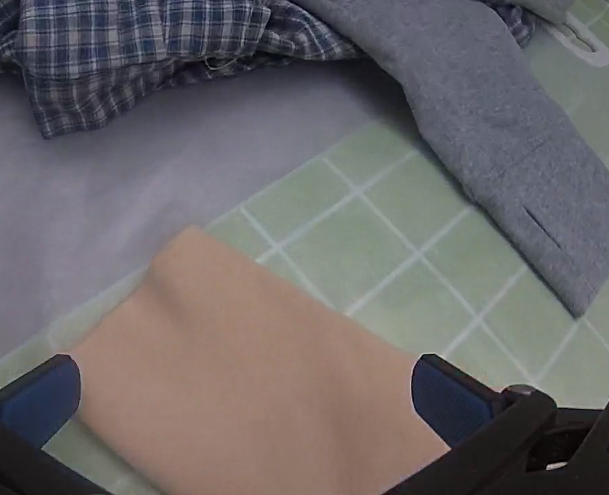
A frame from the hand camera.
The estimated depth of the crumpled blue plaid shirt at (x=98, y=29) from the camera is 17.7 cm.
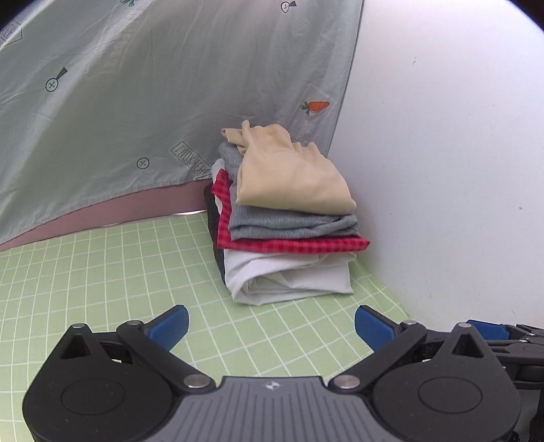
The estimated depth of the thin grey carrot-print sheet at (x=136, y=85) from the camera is 34.9 cm.
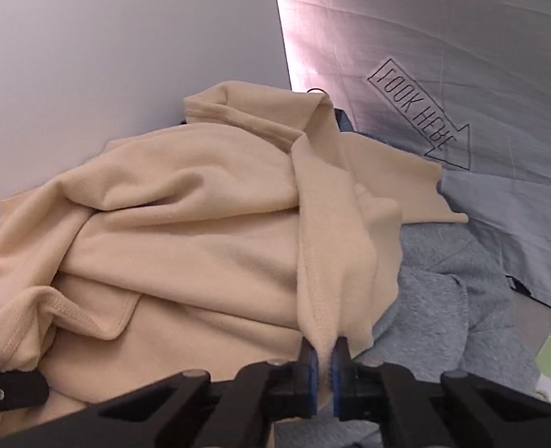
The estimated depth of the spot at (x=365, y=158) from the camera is 32.0 cm.
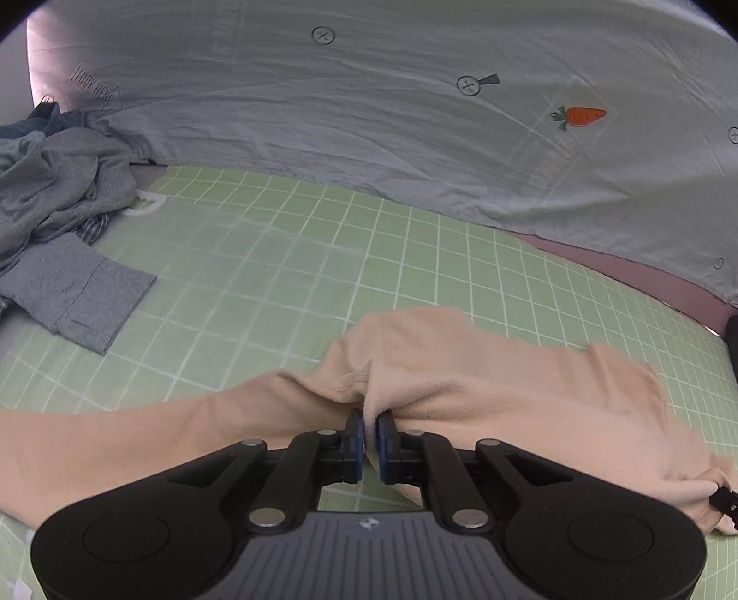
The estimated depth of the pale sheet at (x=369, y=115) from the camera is 37.6 cm.
